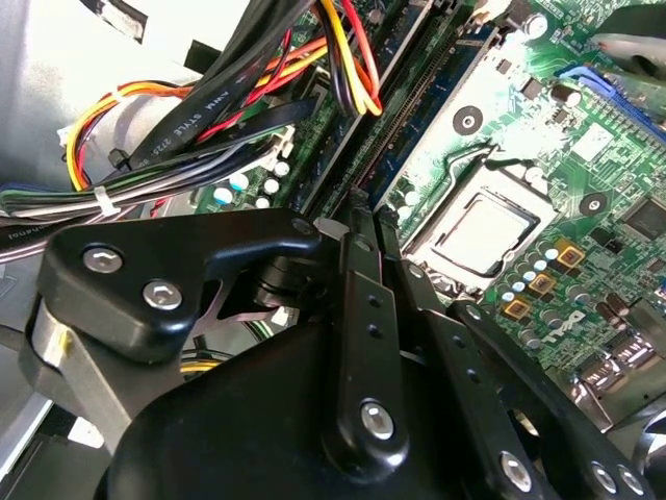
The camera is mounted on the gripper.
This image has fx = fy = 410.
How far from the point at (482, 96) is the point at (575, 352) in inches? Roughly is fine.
7

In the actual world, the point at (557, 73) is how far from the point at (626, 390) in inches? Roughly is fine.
7

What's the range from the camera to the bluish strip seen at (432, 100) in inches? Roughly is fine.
6

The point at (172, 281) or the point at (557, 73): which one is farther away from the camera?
point at (557, 73)

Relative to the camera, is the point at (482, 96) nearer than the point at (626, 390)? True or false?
True

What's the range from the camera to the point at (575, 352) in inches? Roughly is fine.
9

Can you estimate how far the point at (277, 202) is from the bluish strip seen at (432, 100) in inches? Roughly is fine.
3

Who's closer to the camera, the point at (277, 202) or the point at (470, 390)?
point at (470, 390)

